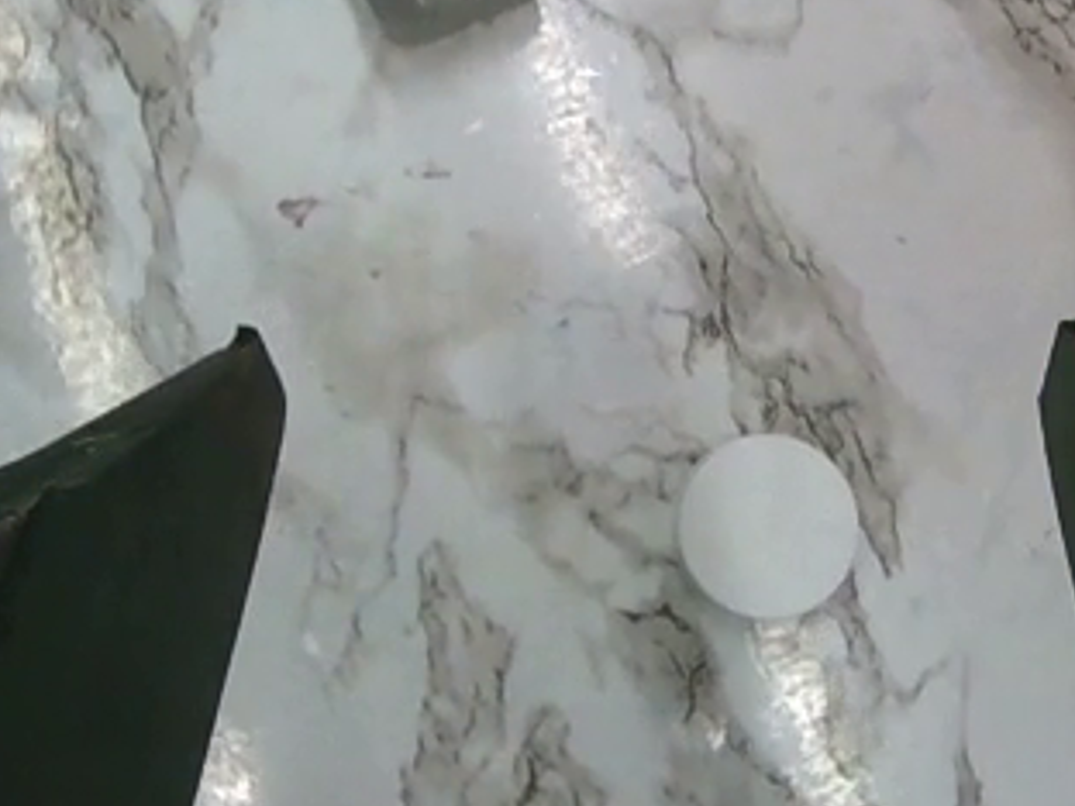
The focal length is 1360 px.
Q: Find the true width of the round white cap at (763, 518).
A: 3.7 cm
Q: How far is the round white cap at (763, 518) from me, looking through this camera?
A: 28.6 cm
